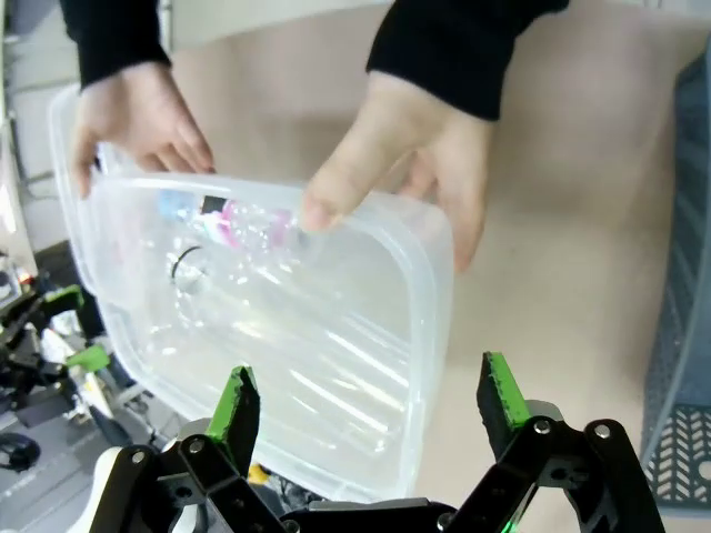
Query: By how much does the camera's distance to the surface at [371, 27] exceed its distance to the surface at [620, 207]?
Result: By about 5.3 cm.
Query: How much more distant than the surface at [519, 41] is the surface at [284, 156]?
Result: 16.3 cm more distance.
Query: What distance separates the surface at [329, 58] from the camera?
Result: Somewhere near 34.8 cm.
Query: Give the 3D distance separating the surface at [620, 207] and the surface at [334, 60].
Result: ~28.4 cm
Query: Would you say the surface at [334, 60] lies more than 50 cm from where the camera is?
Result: No.
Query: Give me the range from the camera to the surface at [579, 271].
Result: I'd estimate 29.8 cm.
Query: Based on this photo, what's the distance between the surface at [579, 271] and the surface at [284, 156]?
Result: Around 31.5 cm.
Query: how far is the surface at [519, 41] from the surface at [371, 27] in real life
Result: That's roughly 13.4 cm.
